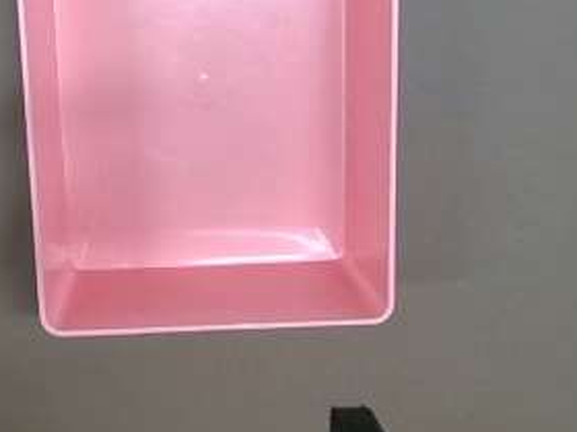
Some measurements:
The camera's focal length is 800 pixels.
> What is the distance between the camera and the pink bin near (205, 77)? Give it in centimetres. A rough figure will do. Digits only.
60
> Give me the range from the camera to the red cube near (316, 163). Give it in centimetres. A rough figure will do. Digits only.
Not in this picture
